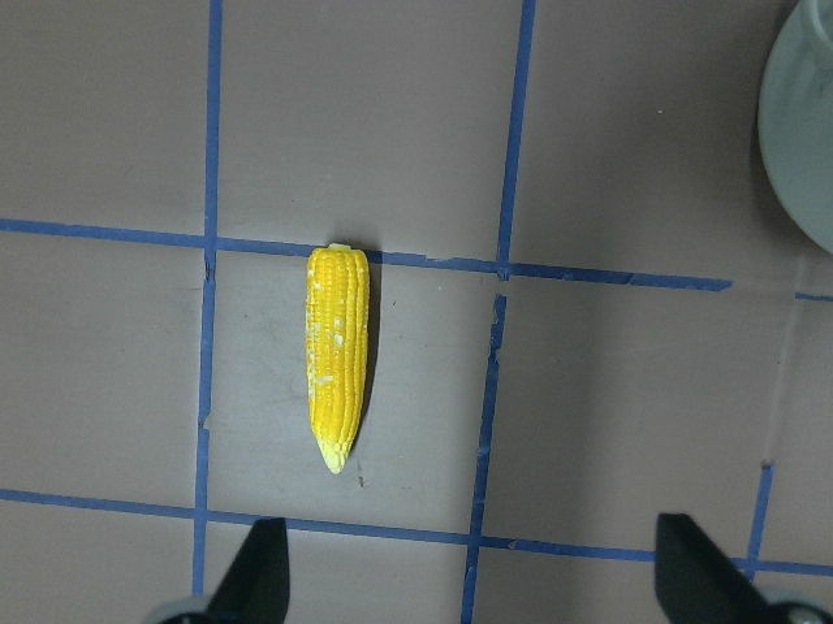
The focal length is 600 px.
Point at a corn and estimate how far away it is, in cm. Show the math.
Location: (336, 269)
Endpoints: (333, 472), (339, 245)
Span in pixels = √((339 − 333)² + (472 − 245)²) = 227 px
Physical span ≈ 19.1 cm
Depth = focal length × physical span / span in pixels = 600 × 19.1 / 227 = 50.5 cm
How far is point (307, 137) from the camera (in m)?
0.474
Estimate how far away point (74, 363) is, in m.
0.509
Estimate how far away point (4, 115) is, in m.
0.478
